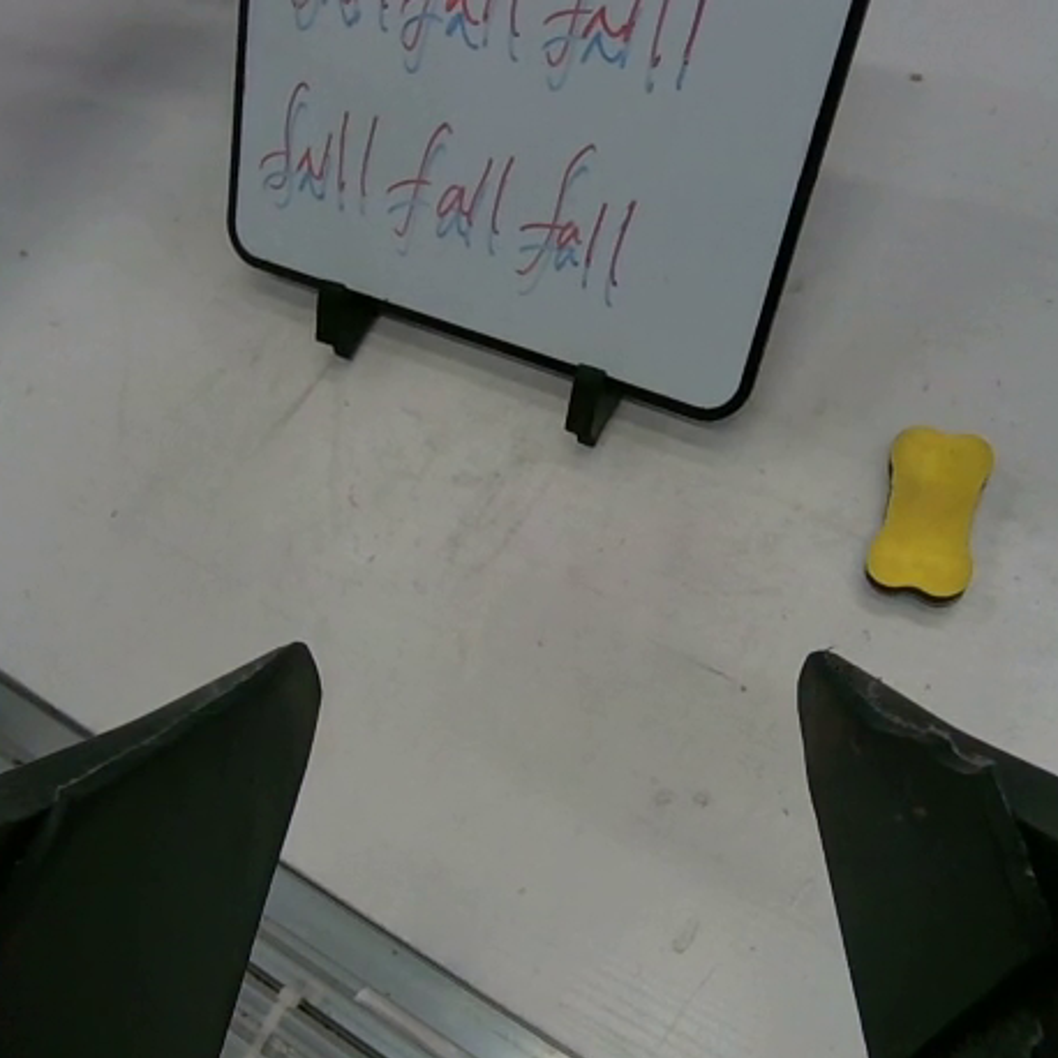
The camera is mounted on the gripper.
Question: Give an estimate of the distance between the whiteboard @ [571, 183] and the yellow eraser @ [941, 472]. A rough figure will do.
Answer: 20cm.

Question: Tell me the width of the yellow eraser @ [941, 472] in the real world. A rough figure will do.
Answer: 3cm.

